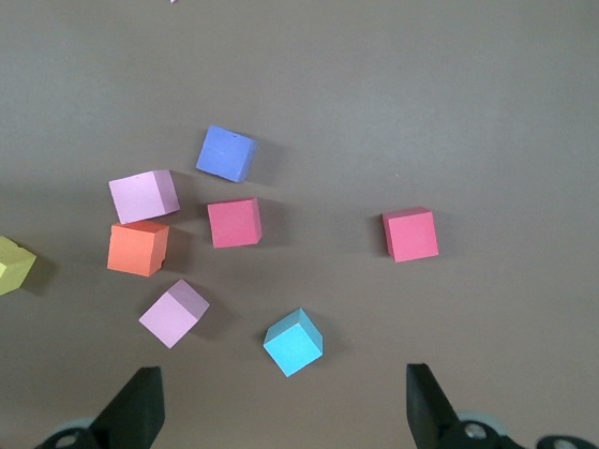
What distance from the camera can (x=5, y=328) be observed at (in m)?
0.656

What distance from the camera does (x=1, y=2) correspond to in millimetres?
581

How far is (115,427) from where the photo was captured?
0.116 m

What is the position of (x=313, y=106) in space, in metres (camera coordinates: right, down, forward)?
(0.020, -0.166, 0.583)

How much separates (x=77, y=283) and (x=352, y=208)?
43.1cm

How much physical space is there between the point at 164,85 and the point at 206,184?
0.151 meters

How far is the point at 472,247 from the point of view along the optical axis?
0.602 m

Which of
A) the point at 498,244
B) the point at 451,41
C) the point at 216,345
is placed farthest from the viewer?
the point at 216,345

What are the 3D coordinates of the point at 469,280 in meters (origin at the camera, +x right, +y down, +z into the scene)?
(0.254, 0.083, 0.610)

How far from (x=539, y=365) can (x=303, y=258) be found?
1.313 ft

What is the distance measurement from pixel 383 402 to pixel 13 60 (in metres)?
0.742

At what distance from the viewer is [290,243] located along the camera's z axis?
0.615m

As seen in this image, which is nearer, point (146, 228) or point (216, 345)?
point (146, 228)

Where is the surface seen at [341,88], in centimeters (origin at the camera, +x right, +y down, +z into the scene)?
(5.9, -19.1, 57.7)

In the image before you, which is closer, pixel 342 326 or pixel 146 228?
pixel 146 228

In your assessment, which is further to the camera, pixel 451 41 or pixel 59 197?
pixel 59 197

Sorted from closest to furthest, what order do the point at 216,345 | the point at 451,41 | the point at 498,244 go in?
the point at 451,41, the point at 498,244, the point at 216,345

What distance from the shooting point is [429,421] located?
0.120 m

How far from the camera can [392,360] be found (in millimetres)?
635

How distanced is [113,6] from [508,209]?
0.629 metres

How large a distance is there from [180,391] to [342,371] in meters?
0.257

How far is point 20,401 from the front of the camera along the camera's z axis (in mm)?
673

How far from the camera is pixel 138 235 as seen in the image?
0.562 meters
